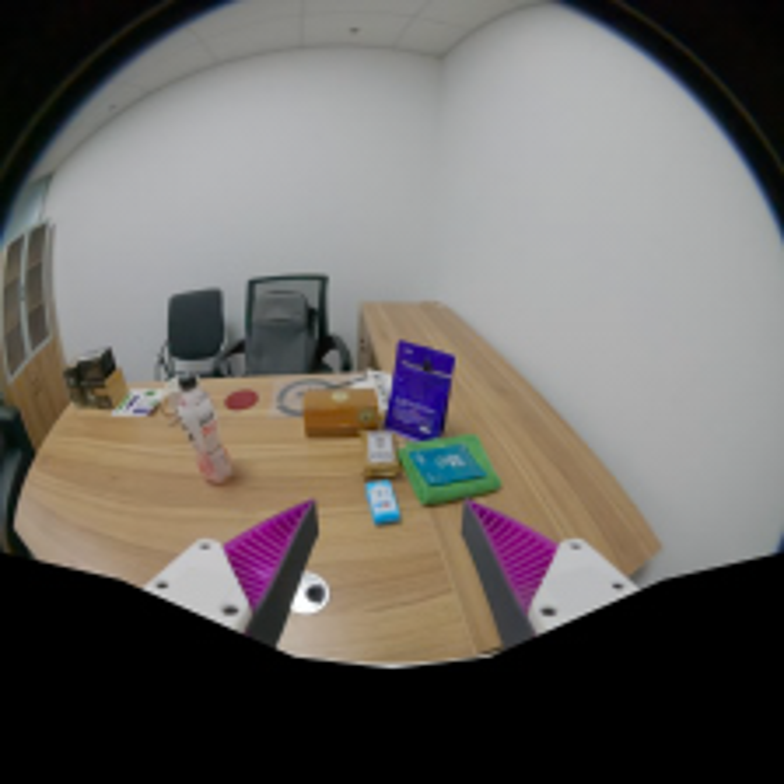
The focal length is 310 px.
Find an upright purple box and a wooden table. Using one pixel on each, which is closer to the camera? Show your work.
Upright purple box: pixel (425, 386), depth ≈ 59.8 cm
Wooden table: pixel (159, 491), depth ≈ 42.7 cm
Depths: 42.7 < 59.8
Closer: wooden table
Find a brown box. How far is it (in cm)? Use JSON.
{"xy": [337, 411], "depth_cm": 59.5}
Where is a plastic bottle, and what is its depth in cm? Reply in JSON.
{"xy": [204, 435], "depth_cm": 41.9}
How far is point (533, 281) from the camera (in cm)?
87.5
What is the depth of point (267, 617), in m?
0.070
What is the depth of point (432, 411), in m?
0.606
